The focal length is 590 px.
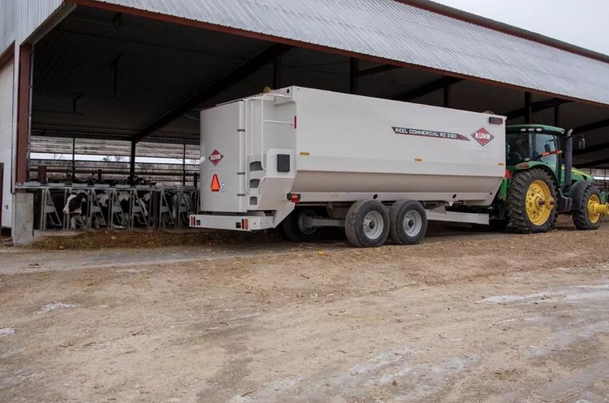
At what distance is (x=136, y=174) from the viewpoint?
91.1ft

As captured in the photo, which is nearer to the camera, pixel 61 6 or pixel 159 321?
pixel 159 321

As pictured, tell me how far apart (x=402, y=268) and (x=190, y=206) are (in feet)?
22.7

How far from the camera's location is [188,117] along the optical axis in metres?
23.6

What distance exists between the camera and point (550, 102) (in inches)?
870

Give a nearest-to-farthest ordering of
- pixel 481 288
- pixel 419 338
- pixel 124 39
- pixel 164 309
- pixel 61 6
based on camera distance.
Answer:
pixel 419 338
pixel 164 309
pixel 481 288
pixel 61 6
pixel 124 39

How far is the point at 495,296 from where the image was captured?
24.2ft

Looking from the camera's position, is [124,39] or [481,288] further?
[124,39]

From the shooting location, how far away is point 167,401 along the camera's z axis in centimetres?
400

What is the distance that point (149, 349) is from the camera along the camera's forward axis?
5133 millimetres

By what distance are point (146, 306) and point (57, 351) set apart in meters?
1.57

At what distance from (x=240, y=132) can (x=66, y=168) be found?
2047 centimetres

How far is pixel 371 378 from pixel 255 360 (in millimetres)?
1027

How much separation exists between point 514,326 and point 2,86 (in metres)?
15.1

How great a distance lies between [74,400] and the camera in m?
4.05

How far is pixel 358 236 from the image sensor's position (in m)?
11.5

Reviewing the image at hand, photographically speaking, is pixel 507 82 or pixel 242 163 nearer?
pixel 242 163

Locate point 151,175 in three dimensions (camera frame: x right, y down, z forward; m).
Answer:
(-7.60, -1.32, 29.38)

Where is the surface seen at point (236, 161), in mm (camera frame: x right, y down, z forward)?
(-1251, -744, 10894)

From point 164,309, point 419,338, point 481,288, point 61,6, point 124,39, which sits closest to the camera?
point 419,338

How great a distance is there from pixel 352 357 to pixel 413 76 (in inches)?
631

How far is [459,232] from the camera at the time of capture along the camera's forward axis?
16.4m

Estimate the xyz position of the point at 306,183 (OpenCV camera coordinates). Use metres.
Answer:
(0.04, -0.35, 10.93)
